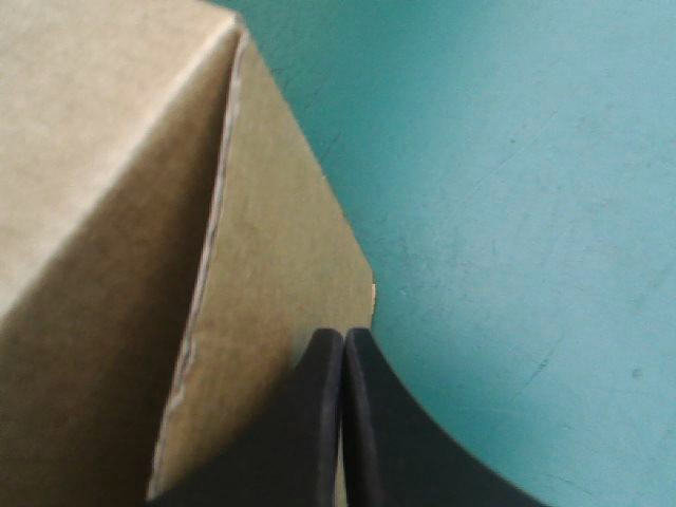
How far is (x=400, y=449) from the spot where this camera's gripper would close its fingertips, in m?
0.050

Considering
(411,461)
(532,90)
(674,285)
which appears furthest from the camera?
(532,90)

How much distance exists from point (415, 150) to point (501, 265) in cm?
7.1

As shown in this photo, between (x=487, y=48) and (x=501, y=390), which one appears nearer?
(x=501, y=390)

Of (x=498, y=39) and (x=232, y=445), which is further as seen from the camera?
(x=498, y=39)

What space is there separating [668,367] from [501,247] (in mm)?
82

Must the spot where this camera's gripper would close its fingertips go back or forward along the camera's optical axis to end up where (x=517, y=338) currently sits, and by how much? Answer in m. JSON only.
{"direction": "forward", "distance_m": 0.111}

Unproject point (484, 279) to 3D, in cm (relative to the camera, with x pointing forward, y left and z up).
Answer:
(24.3, -6.9, -2.3)

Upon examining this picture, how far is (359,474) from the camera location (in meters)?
0.075

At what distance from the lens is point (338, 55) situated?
0.288 m

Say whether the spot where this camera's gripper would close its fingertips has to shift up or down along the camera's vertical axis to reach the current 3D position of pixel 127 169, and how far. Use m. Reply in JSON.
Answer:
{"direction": "up", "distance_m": 0.041}

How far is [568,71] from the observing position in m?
0.257

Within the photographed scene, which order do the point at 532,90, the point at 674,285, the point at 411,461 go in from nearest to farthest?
the point at 411,461 < the point at 674,285 < the point at 532,90

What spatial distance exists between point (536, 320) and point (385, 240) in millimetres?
78

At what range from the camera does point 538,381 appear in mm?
227

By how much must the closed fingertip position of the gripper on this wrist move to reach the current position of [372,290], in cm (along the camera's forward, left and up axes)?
(11.6, -1.5, 0.4)

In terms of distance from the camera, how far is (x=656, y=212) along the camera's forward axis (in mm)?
233

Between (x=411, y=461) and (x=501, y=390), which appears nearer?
(x=411, y=461)

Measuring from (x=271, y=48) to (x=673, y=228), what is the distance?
222 millimetres

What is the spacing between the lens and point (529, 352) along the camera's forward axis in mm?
231

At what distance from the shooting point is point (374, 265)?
10.09 inches

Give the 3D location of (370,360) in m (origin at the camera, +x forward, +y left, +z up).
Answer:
(0.101, -0.006, -0.025)

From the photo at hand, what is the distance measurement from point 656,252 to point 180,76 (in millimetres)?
223

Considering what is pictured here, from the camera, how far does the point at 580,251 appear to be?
0.774 feet

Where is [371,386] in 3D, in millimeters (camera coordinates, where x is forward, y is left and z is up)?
(91, -6, -27)

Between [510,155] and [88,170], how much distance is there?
21.6 centimetres

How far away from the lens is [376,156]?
0.269 m
